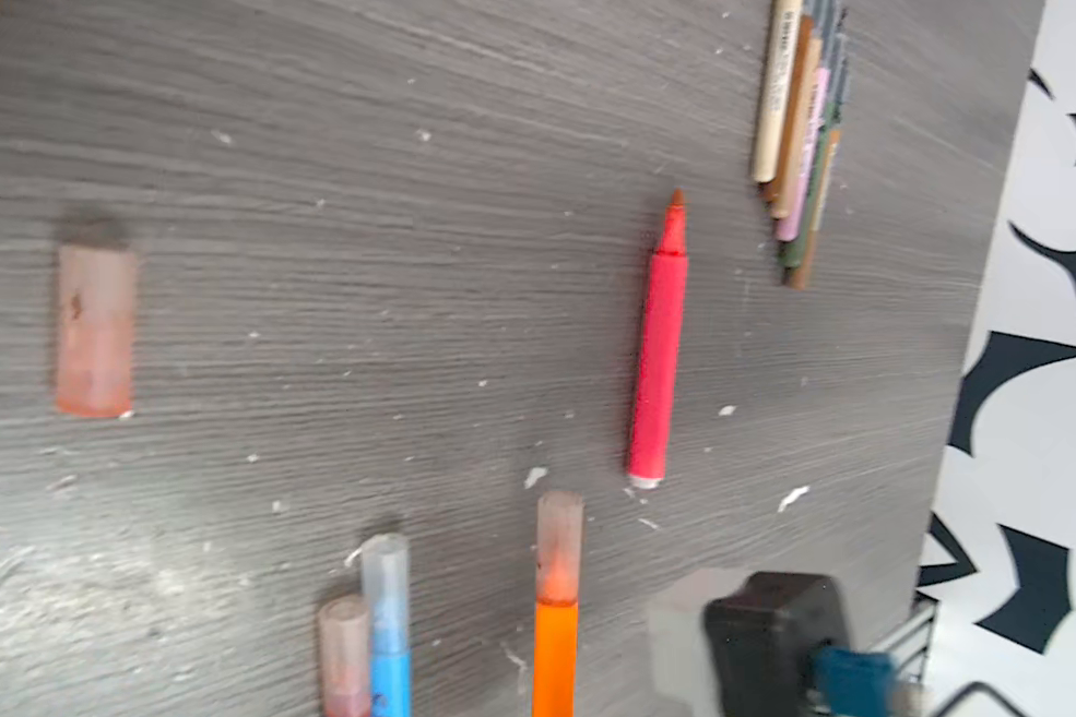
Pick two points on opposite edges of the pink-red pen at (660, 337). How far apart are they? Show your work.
Actual span ≈ 12.1 cm
Edge pixels: (644, 488), (677, 191)
Span in pixels = √((677 − 644)² + (488 − 191)²) = 299 px
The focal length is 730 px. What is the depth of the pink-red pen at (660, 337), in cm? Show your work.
Distance = focal length × actual span / span in pixels = 730 × 12.1 / 299 = 29.5 cm
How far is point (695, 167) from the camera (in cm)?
32.4
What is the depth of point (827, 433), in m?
0.475
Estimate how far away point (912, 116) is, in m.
0.466
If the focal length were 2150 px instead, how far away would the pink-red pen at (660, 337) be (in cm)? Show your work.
Distance = focal length × actual span / span in pixels = 2150 × 12.1 / 299 = 87.0 cm
